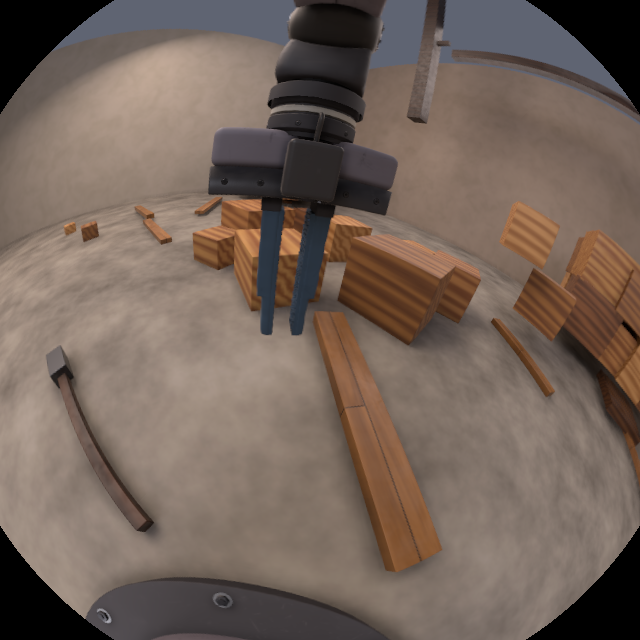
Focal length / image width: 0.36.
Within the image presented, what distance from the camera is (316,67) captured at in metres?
0.077

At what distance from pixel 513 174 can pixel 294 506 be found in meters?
3.515

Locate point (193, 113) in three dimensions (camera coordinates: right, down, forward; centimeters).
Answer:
(-190.2, -310.5, 206.1)

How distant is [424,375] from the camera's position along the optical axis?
585 millimetres

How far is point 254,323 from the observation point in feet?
2.098

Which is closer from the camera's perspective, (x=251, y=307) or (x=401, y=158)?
(x=251, y=307)

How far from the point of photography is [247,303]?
710 millimetres

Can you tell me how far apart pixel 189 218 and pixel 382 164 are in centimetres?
188.9

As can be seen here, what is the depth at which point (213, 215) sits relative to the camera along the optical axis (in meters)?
1.632

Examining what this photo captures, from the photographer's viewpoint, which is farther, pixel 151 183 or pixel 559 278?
pixel 151 183

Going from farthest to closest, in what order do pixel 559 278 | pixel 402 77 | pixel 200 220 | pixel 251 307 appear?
pixel 402 77 → pixel 559 278 → pixel 200 220 → pixel 251 307

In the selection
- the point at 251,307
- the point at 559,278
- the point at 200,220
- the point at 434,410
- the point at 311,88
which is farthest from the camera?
the point at 559,278

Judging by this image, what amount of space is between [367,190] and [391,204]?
3840mm

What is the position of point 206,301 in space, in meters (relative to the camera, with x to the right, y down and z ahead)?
(-0.368, -0.060, 0.681)

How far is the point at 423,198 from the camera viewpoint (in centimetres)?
285.8

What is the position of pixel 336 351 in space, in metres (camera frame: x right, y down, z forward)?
(0.040, 0.076, 0.549)

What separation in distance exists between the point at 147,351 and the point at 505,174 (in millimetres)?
3607

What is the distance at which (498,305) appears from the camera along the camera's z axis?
3.923 ft

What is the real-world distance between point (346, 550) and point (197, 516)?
240 millimetres

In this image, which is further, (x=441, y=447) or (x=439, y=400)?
(x=439, y=400)

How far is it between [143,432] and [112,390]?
14.7cm

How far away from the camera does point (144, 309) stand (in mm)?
586

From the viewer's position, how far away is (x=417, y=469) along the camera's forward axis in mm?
361
